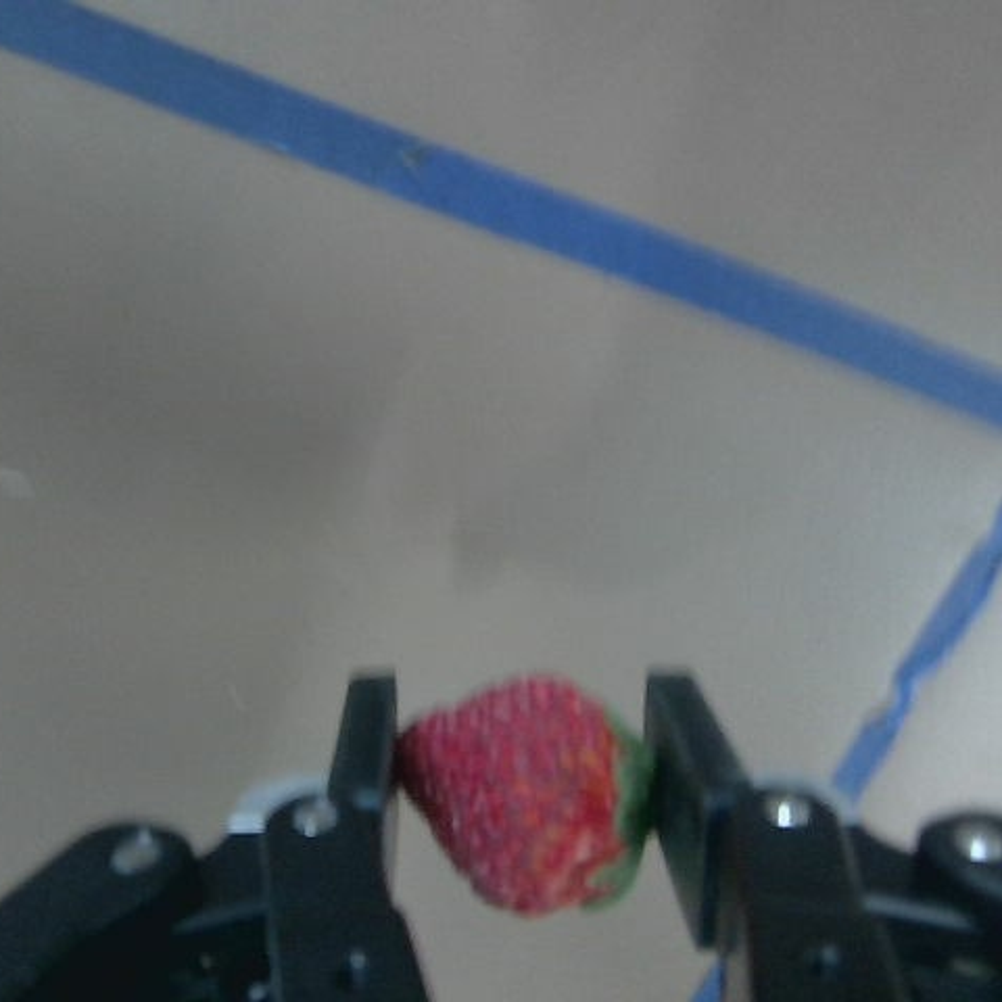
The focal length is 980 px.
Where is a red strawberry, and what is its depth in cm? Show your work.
Location: (527, 777)
Edges: (476, 694), (610, 898)
Size in pixels = √((610 − 476)² + (898 − 694)²) = 244 px
True size ≈ 3.4 cm
Depth = focal length × true size ÷ size in pixels = 980 × 3.4 ÷ 244 = 13.7 cm
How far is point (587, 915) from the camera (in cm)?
19.6
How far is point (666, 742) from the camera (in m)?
0.14
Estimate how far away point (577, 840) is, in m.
0.13
